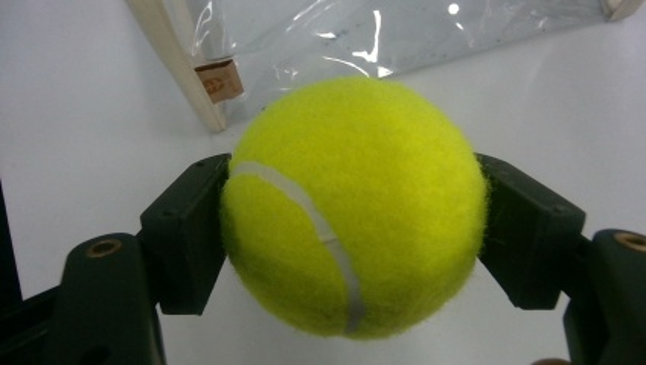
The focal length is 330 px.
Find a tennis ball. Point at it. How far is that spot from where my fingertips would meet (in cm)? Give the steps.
Where the fingertips would meet: at (348, 201), depth ≈ 11.2 cm
Tennis ball: at (352, 206), depth ≈ 7.0 cm
Ahead = object depth - fingertip depth = 7.0 - 11.2 = -4.2 cm
Right of the fingertips ≈ -0.2 cm
Down from the fingertips ≈ -0.1 cm
Distance = √(ahead² + right² + down²) = √((-4.2)² + (-0.2)² + (-0.1)²) = 4.2 cm
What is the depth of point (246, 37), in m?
0.206
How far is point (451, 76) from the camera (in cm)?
19.6
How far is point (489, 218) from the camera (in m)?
0.090
